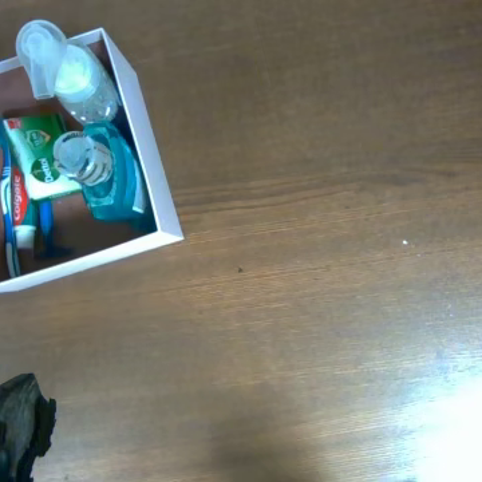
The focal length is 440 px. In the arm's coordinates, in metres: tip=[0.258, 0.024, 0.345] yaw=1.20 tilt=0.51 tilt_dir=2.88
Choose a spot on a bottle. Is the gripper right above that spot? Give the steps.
Bottle: pixel (68, 75)
Going straight down, the gripper lands at: (271, 299)
Offset right in the picture ≈ -0.156 m
Offset up in the picture ≈ 0.178 m
Picture right, in the arm's axes = (cos(yaw), sin(yaw)) = (cos(1.20), sin(1.20)) = (0.362, 0.932)
Picture up, in the arm's axes = (-sin(yaw), cos(yaw)) = (-0.932, 0.362)
Move = offset right * picture right + offset up * picture up = -0.156 * (0.362, 0.932) + 0.178 * (-0.932, 0.362) = (-0.222, -0.081) m
New position = tip + move = (0.258, 0.024) + (-0.222, -0.081) = (0.036, -0.057) m
Length of the move = sqrt((-0.222)^2 + (-0.081)^2) = 0.236 m
Lined up (within 0.02 m)? 0.236 >= 0.02, so no
